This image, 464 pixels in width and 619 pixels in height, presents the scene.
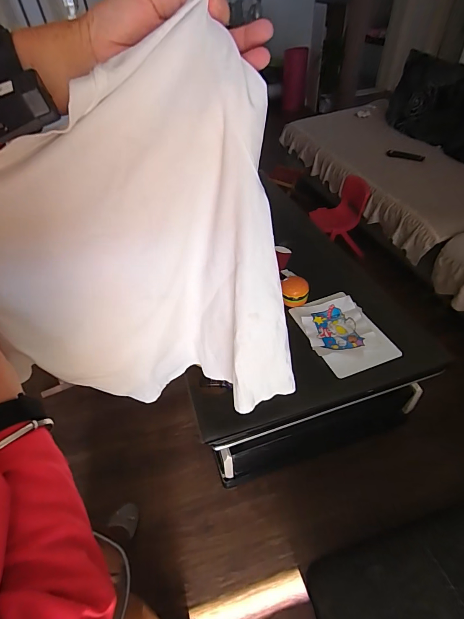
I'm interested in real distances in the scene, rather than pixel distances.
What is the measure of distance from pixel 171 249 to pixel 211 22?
0.201 metres

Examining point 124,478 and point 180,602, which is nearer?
point 180,602

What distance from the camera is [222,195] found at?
1.051 feet

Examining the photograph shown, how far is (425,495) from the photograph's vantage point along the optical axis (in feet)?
3.297

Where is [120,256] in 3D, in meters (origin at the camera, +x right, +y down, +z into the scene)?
(-0.126, -0.060, 0.360)

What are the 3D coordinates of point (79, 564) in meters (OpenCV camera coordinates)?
(-0.098, 0.164, 0.203)

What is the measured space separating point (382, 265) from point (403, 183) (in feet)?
1.626

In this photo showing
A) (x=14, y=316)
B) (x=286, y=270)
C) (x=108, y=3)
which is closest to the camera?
(x=108, y=3)

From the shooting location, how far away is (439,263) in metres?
1.422

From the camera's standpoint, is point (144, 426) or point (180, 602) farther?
point (144, 426)

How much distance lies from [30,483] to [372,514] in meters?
1.121

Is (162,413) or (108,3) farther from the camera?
(162,413)

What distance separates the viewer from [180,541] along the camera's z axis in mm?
969

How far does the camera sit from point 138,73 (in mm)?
253

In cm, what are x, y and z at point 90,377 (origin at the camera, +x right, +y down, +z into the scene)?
(-21.2, 10.2, 47.7)

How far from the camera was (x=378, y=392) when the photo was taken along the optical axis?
2.870 ft

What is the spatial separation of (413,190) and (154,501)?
1.929 m

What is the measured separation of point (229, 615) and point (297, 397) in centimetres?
60.0

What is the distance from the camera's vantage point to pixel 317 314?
1014 mm

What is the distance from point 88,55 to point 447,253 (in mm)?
1513

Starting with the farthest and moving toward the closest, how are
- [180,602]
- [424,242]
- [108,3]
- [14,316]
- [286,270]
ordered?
[424,242] > [286,270] > [180,602] > [14,316] > [108,3]

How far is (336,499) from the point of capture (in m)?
1.025

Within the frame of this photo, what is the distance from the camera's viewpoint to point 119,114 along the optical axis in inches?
10.45
